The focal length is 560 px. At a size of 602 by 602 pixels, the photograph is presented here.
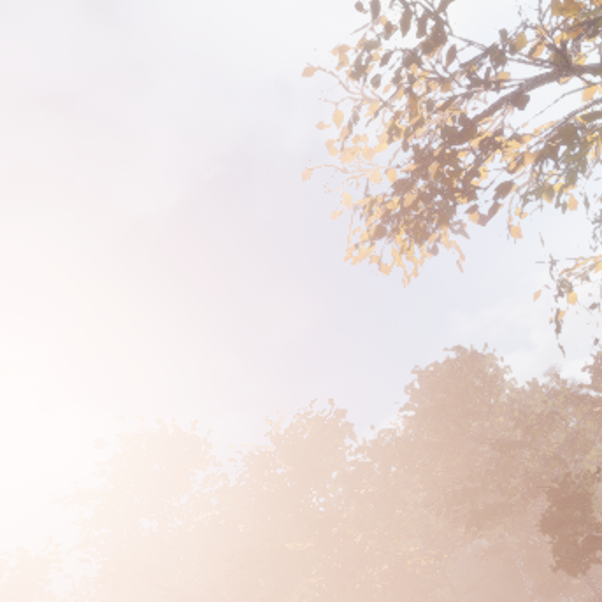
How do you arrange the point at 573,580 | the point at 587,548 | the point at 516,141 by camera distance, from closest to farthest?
the point at 516,141 < the point at 587,548 < the point at 573,580

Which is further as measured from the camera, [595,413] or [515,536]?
[515,536]

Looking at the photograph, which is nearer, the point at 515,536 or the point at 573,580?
the point at 573,580

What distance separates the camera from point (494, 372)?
2305 inches

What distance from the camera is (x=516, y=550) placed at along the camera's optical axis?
240ft

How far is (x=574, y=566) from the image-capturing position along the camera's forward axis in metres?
37.2

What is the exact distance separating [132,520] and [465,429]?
134 feet

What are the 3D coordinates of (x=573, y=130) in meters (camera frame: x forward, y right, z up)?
(22.35, 11.63, 7.22)

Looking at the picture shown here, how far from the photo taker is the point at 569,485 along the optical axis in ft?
126

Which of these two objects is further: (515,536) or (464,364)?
(515,536)

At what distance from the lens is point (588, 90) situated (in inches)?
905

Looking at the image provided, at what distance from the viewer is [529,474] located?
166 feet

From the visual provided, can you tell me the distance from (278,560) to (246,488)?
1332 cm

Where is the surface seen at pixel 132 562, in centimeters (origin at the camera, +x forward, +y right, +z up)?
(5913, -1613, -2598)

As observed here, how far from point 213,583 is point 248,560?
418 centimetres

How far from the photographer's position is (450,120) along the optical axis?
23.2 m

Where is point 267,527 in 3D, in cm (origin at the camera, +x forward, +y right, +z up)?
(6844, -331, -2684)

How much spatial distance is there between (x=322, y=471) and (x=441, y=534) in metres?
19.6

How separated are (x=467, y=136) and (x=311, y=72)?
23.3 ft

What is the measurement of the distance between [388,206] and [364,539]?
57655 mm

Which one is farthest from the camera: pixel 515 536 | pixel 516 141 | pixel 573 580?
pixel 515 536

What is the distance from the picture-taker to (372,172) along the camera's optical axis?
83.9 feet

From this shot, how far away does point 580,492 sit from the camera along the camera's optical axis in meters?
38.1
